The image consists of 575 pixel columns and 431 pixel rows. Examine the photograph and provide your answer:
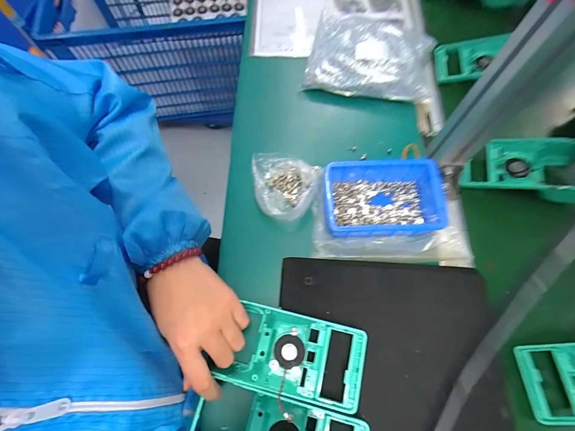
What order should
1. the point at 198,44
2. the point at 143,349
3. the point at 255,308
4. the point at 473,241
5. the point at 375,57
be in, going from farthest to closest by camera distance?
1. the point at 198,44
2. the point at 375,57
3. the point at 473,241
4. the point at 255,308
5. the point at 143,349

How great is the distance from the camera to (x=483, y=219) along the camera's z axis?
0.426 metres

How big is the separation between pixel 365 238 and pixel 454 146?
168mm

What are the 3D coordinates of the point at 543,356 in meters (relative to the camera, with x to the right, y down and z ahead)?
(0.305, 0.167, 0.350)

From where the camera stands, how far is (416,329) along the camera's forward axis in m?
0.342

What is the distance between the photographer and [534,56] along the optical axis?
0.840 feet

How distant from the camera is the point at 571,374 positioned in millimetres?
338

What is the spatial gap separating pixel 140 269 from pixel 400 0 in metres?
0.688

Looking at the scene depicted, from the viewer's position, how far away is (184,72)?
98.6cm

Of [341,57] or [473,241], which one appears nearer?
[473,241]

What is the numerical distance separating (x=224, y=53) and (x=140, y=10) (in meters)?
0.523

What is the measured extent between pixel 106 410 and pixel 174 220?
0.165m

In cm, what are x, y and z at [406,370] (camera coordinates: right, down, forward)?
(13.3, 17.3, 33.0)

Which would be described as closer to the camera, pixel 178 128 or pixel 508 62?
pixel 508 62

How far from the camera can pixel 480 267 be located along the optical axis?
40.2 cm

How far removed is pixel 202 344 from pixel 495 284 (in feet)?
1.234

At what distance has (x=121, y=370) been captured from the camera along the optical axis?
23.8 cm

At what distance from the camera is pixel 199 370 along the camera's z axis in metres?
0.287

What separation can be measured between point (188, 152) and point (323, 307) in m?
1.290

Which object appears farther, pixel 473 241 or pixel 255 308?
pixel 473 241

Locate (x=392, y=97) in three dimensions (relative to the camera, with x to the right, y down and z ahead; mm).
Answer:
(171, -191, 479)

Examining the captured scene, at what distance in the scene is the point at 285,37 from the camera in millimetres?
540

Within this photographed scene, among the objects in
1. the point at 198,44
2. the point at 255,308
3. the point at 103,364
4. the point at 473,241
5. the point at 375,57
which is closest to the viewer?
the point at 103,364
